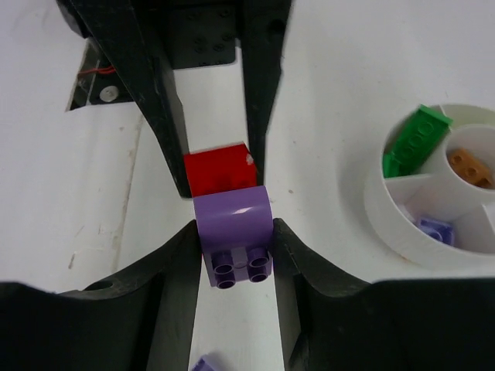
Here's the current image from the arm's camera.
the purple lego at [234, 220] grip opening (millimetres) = 30
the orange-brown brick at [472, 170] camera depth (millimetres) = 265
